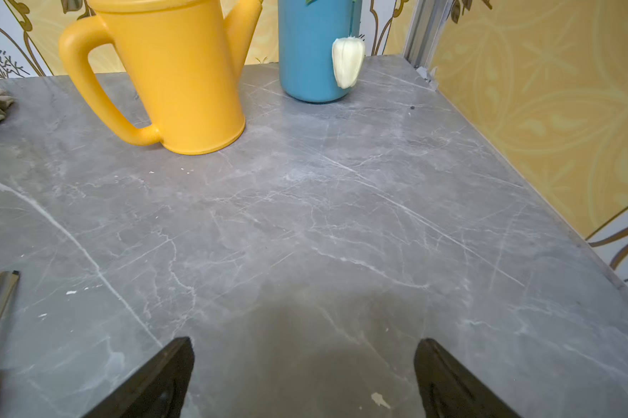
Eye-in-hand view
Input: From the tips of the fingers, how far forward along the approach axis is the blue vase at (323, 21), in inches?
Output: ~9.2 in
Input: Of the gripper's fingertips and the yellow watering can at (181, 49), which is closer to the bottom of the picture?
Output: the gripper's fingertips
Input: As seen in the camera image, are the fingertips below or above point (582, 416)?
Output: above
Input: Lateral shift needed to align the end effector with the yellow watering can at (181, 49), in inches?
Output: 3.6 in left
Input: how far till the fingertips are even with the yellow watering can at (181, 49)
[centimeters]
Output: ~15.7 cm
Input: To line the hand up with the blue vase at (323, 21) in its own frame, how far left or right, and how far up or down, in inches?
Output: 1.0 in right, 5.6 in up
